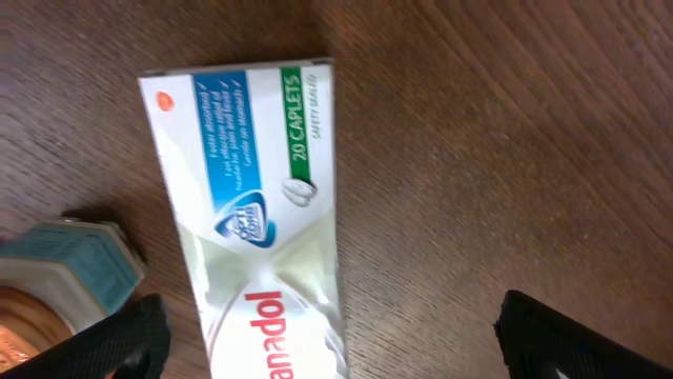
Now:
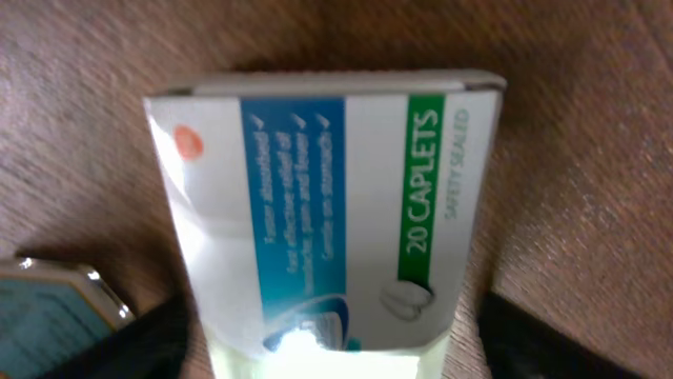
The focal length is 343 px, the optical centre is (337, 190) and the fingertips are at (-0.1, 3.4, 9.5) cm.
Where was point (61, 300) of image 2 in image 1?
[100, 238]
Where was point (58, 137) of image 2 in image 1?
[77, 120]
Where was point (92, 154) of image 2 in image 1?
[102, 132]
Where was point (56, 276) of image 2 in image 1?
[93, 226]
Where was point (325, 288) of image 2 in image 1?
[249, 186]
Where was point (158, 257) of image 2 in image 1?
[159, 215]
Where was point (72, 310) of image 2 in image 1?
[106, 244]
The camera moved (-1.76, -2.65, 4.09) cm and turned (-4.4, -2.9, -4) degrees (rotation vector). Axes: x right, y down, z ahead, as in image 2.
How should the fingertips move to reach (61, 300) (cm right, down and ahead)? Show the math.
Same point in image 1: (100, 238)
Lens distortion: small
With the camera's turn undone = (100, 238) rotated by (4.4, 2.9, 4) degrees = (124, 195)
Disparity in y = 195 - 300 = -105 px
Pixels from centre = 195 - 190 = 5 px
Depth = (focal length * move down - pixels from centre * move ahead) / disparity = (343 * (-2.65) - 5 * 4.09) / (-105) = (-908.95 - 20.45) / (-105) = -929.4 / (-105) = 8.9 cm
Right of the camera = (x - centre x) * depth / focal length = (61 - 337) * 8.9 / 343 = -7.2 cm
Down from the camera = (y - centre y) * depth / focal length = (300 - 190) * 8.9 / 343 = 2.9 cm
From the fingertips = (right, down, depth) - fingertips = (-7.2, 2.9, 8.9) - (-0.1, 3.4, 9.5) = (-7.1, -0.5, -0.6) cm
Would the fingertips close on that exact spot? no
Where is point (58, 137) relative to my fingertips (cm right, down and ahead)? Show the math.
Same point in image 1: (77, 120)
Lens distortion: small
With the camera's turn undone = (77, 120) rotated by (4.4, 2.9, 4) degrees = (105, 78)
Disparity in y = 78 - 137 = -59 px
Pixels from centre = 78 - 190 = -112 px
Depth = (focal length * move down - pixels from centre * move ahead) / disparity = (343 * (-2.65) - (-112) * 4.09) / (-59) = (-908.95 - (-458.08)) / (-59) = -450.87 / (-59) = 7.6 cm
Right of the camera = (x - centre x) * depth / focal length = (58 - 337) * 7.6 / 343 = -6.2 cm
Down from the camera = (y - centre y) * depth / focal length = (137 - 190) * 7.6 / 343 = -1.2 cm
From the fingertips = (right, down, depth) - fingertips = (-6.2, -1.2, 7.6) - (-0.1, 3.4, 9.5) = (-6.1, -4.6, -1.9) cm
Would the fingertips close on that exact spot? no
